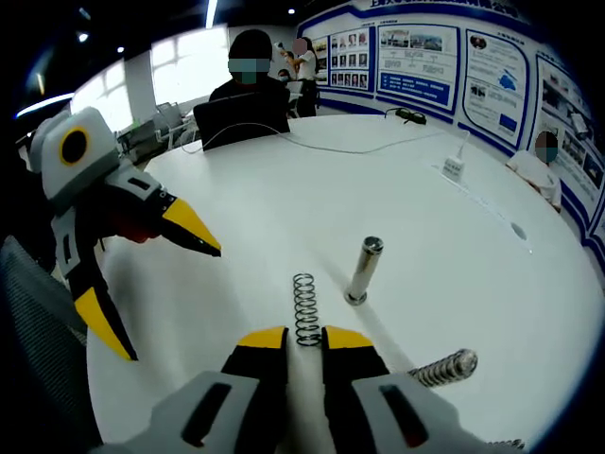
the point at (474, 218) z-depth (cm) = 20.9
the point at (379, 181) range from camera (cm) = 27.0
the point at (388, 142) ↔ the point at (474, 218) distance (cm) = 29.1
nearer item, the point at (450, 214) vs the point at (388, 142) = point at (450, 214)
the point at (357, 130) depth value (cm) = 47.7
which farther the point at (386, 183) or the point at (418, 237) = point at (386, 183)
